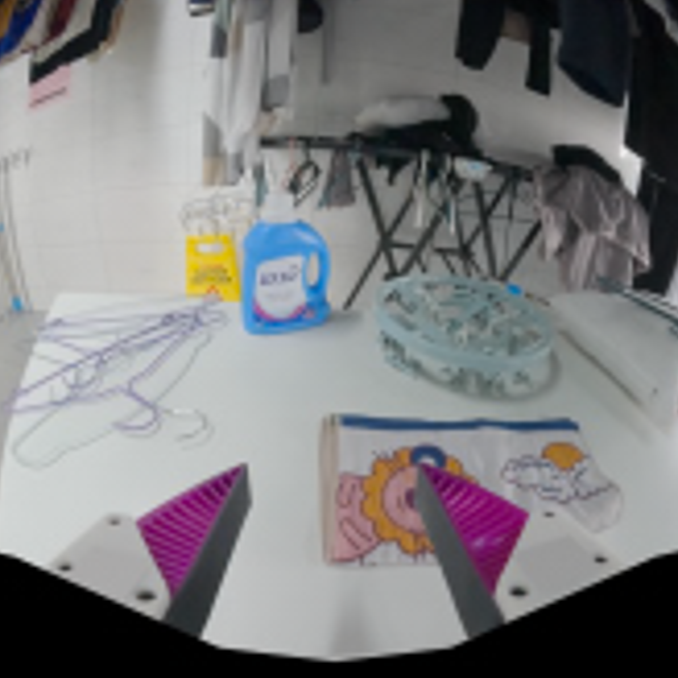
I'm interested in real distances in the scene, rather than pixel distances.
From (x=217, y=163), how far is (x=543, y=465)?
41.16 inches

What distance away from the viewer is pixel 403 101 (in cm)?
110.1

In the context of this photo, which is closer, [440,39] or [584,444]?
[584,444]

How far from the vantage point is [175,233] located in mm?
1656

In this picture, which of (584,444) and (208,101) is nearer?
(584,444)

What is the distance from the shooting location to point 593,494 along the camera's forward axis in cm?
31.9

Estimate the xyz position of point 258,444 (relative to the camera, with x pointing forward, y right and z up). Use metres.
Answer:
(0.394, -0.091, -0.120)

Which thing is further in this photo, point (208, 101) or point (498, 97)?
point (498, 97)

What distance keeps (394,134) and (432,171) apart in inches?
10.84

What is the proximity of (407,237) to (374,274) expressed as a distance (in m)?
0.257

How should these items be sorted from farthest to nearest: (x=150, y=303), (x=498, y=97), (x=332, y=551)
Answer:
1. (x=498, y=97)
2. (x=150, y=303)
3. (x=332, y=551)

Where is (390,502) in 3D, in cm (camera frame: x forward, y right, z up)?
(33.0, 5.1, -16.1)

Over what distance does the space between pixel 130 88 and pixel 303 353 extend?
67.13 inches

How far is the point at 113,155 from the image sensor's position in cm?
139.8

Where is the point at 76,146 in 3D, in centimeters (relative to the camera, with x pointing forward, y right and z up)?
(132.7, -141.0, 102.7)

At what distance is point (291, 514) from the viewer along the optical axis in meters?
0.317

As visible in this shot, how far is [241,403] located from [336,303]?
4.824ft

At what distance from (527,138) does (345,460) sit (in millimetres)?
1752

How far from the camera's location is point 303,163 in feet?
3.336

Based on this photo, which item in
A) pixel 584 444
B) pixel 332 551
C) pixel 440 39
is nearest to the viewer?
pixel 332 551

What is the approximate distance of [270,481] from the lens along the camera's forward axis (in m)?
0.350

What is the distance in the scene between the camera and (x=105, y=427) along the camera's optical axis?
0.374 m

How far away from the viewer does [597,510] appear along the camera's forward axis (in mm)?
296
